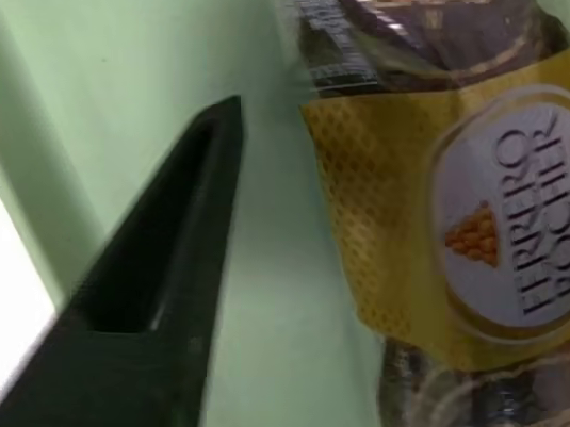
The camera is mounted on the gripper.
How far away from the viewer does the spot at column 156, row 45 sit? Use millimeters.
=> 127 mm.
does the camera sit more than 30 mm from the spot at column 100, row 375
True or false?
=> True.
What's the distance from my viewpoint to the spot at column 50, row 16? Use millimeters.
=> 127 mm.
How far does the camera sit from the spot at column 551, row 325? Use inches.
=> 4.0 in.
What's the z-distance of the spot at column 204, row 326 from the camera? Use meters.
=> 0.098 m.
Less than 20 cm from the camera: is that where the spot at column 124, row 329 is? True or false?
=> True.
